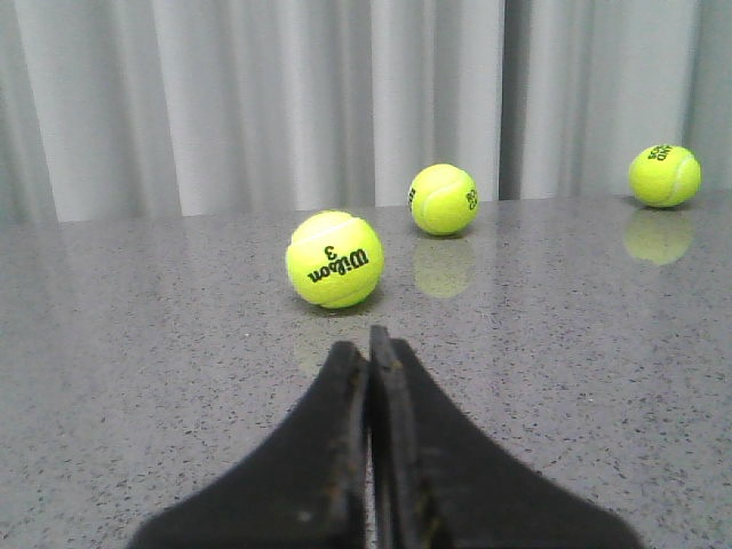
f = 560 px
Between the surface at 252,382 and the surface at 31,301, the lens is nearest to the surface at 252,382.
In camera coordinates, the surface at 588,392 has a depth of 0.287 meters.
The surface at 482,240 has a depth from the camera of 0.527 meters.
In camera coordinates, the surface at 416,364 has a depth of 0.107 meters.
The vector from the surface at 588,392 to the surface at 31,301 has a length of 0.407 meters.
